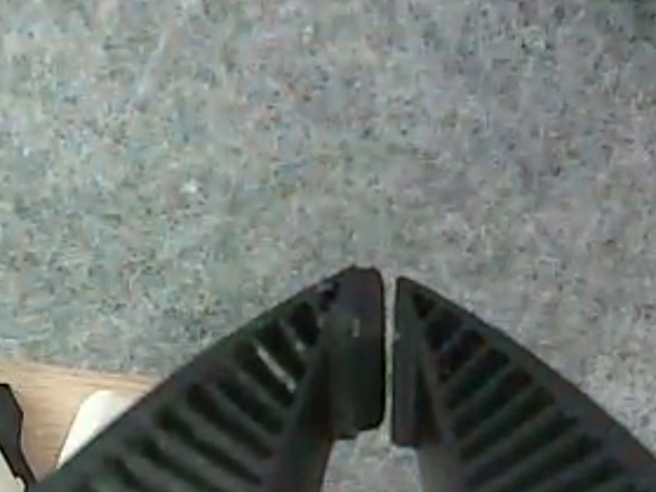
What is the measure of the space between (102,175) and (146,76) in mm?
22

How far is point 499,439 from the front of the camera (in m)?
0.105

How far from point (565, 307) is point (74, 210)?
105mm

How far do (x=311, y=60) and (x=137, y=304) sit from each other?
6.2 cm

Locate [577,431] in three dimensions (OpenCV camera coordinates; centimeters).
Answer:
(2.4, 1.8, 10.4)

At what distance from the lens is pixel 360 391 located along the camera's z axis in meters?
0.128

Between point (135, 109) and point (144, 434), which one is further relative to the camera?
point (135, 109)

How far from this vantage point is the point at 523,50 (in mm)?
212

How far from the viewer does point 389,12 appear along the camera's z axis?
20.9cm

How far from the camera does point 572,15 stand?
8.24 inches

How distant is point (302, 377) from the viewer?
0.380 ft

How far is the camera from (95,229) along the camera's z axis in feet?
0.731

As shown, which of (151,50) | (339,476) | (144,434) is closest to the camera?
(144,434)

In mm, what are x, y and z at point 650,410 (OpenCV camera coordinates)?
(73, 38, 239)

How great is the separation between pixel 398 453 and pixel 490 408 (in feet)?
0.433

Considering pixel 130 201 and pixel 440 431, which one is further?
pixel 130 201

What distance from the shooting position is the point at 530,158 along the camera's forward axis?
21.9cm

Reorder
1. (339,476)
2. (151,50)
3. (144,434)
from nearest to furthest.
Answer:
(144,434), (151,50), (339,476)

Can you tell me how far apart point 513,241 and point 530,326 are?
0.066 ft

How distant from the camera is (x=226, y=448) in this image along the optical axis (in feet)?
0.337

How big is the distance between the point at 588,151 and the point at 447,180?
3.1 cm

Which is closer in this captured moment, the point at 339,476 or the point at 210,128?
the point at 210,128

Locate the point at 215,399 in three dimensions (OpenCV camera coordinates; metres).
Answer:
(-0.011, 0.015, 0.110)
